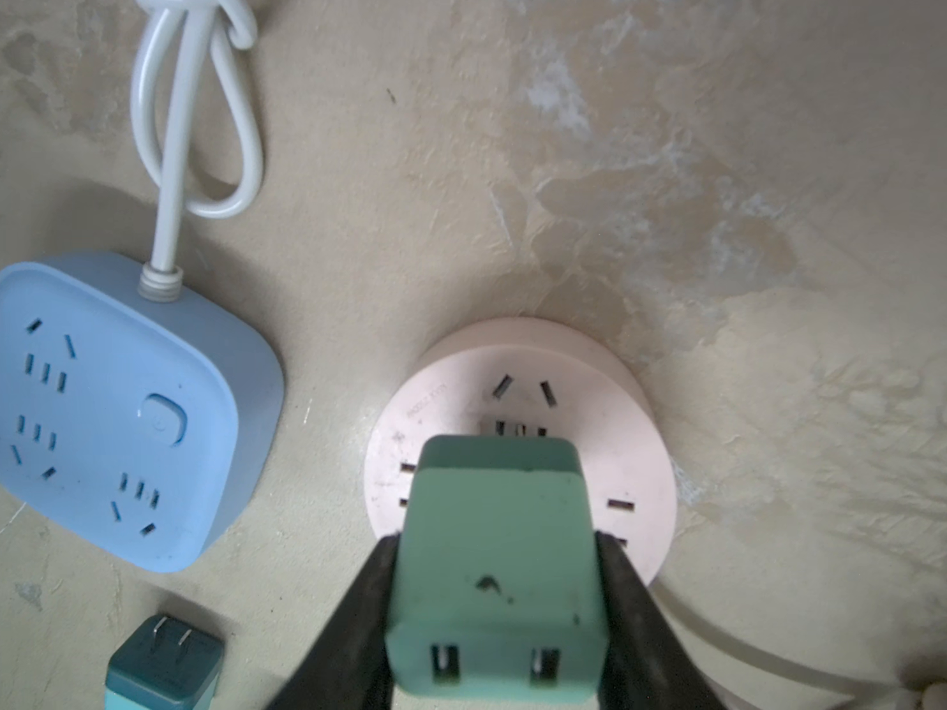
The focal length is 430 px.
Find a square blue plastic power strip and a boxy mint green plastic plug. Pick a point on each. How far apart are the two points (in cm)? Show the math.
Square blue plastic power strip: at (128, 397), depth ≈ 14.6 cm
Boxy mint green plastic plug: at (498, 615), depth ≈ 7.6 cm
Gap across the image ≈ 12.7 cm
Depth gap = 14.6 − 7.6 = 7.0 cm
Distance = √(gap across the image² + depth gap²) = √(12.7² + 7.0²) = 14.5 cm
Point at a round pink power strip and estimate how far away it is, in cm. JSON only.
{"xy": [520, 376], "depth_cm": 13.6}
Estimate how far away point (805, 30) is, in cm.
12.0
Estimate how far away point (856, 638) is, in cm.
16.6
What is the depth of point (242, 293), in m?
0.17
